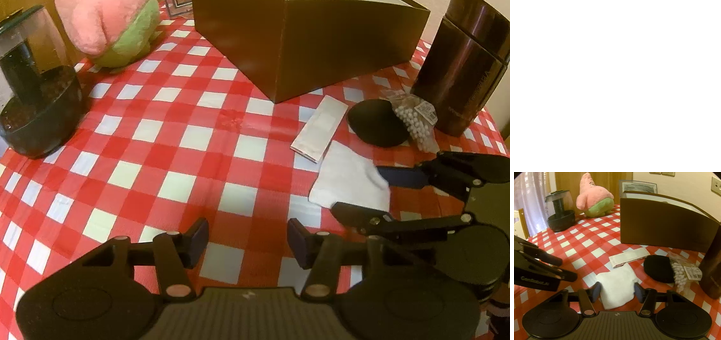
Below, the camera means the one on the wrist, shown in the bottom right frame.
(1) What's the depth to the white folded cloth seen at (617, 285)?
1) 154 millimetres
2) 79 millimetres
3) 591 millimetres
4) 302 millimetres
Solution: 1
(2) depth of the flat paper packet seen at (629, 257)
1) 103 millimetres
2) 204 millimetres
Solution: 2
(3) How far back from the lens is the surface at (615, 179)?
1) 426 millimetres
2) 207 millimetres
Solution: 1
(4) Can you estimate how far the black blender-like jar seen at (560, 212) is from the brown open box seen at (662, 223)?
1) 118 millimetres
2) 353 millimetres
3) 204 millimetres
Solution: 2
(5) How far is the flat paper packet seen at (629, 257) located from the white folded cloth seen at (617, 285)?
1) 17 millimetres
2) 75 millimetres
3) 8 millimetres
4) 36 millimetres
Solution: 2
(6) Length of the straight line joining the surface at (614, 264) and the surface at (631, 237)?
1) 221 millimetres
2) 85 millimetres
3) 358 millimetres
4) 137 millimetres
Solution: 2
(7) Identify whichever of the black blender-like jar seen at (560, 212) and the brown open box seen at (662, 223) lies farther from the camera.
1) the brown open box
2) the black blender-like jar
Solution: 2
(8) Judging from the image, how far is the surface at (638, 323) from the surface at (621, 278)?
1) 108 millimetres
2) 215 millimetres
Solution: 1
